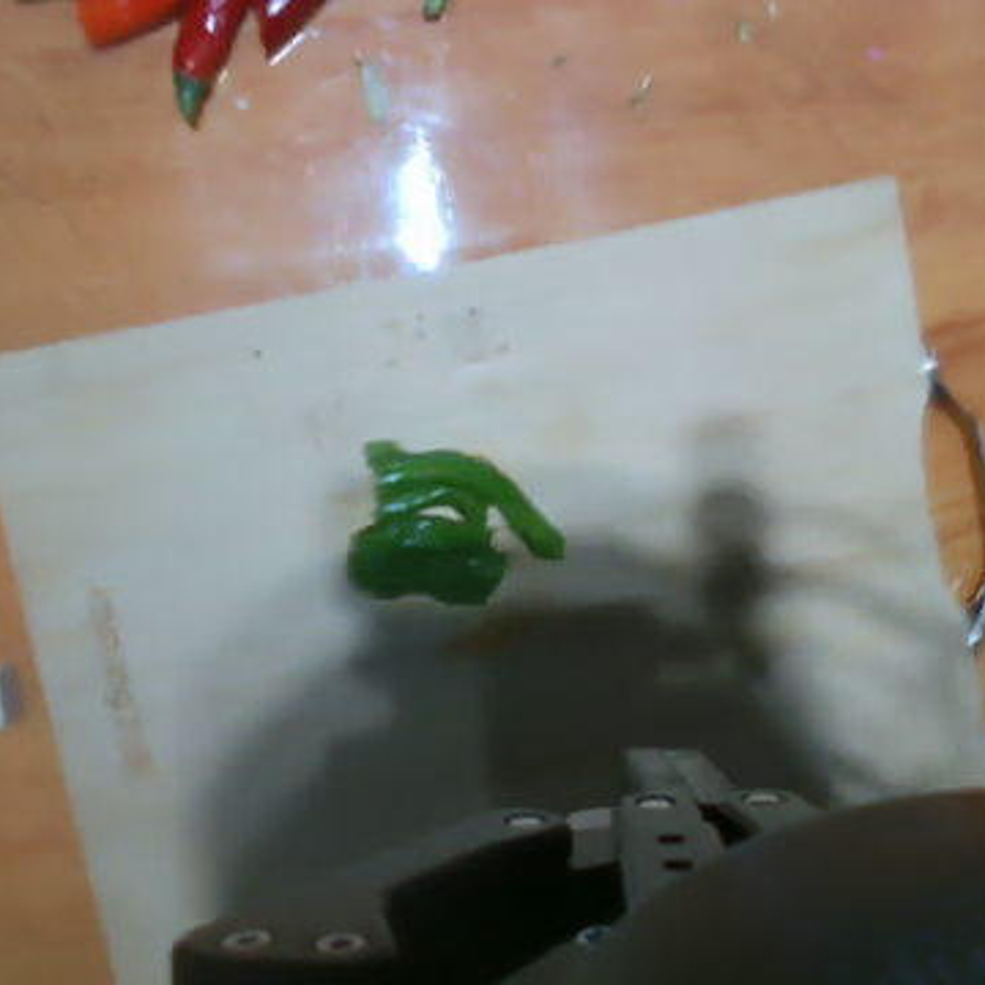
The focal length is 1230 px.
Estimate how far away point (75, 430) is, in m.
0.43
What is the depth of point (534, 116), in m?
0.45
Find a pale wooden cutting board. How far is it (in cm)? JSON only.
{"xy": [668, 365], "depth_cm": 44.1}
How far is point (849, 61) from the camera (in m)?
0.45
